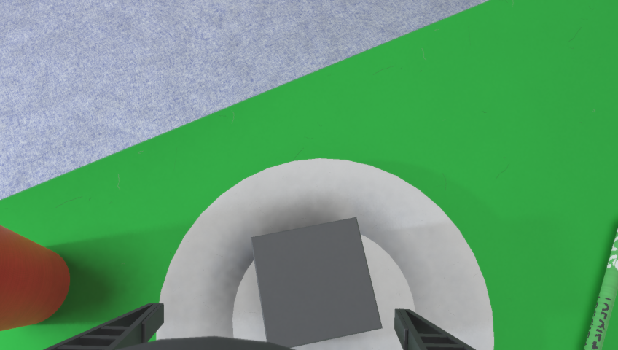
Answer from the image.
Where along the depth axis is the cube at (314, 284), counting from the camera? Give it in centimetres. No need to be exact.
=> 24
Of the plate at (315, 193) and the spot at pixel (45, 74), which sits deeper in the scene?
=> spot at pixel (45, 74)
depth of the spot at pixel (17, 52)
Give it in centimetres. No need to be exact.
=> 130
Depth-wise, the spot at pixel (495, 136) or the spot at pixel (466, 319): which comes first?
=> spot at pixel (466, 319)
